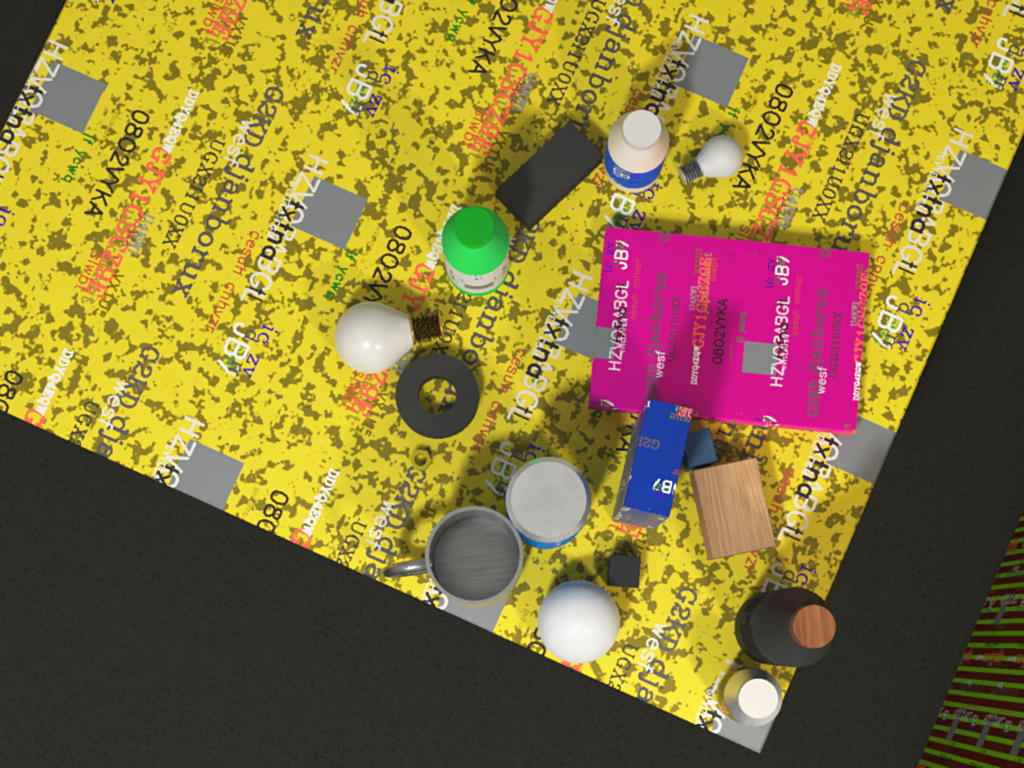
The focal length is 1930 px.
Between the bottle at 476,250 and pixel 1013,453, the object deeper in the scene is pixel 1013,453.
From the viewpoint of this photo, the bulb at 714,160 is 1.60 metres away.
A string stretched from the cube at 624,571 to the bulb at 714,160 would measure 0.35 metres.
